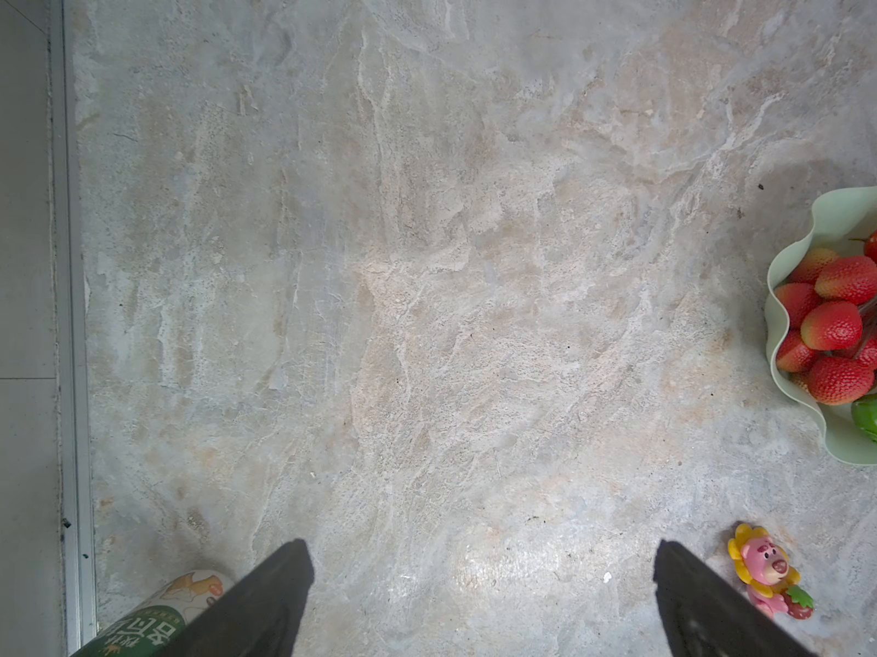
In the tool frame, what's the up-or-down component of the offset to the pale green fruit bowl at pixel (793, 249) from the tool axis?
Answer: up by 0.6 inches
How much lateral travel brings the tool tip in line with the small pink figurine at pixel (767, 572)?
(A) left by 9.8 inches
(B) right by 9.8 inches
Answer: B
Test item: indicate whether the pale green fruit bowl at pixel (793, 249) is located left or right of the gripper.
(A) right
(B) left
Answer: A
camera image wise should i go up or down to be aiming at the small pink figurine at pixel (767, 572)
(A) up
(B) down
Answer: B
How far into the scene is the small pink figurine at pixel (767, 572), counting from the camera?
(A) 8.1 inches
(B) 5.2 inches
(C) 12.6 inches
Answer: C
